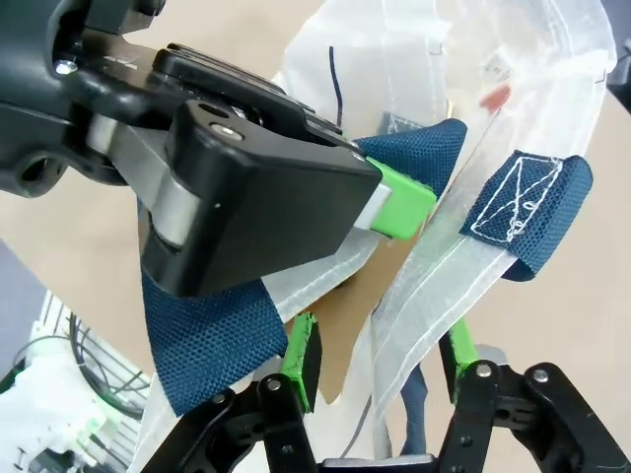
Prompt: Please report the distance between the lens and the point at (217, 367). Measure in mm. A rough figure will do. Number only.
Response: 101

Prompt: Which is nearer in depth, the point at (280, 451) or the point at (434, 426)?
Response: point at (280, 451)

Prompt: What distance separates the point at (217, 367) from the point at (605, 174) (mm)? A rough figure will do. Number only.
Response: 470

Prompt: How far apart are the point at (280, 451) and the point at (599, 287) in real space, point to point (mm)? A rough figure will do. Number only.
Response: 442

